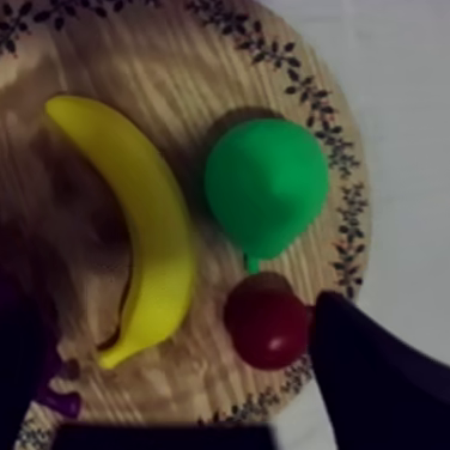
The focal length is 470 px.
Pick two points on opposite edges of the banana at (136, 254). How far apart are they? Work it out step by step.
True size ≈ 12.5 cm
Opposite edges: (105, 105), (155, 343)
Size in the image = √((155 - 105)² + (343 - 105)²) = 243 px
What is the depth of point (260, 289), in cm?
26.5
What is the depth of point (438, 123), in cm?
30.8
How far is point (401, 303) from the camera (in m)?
0.33
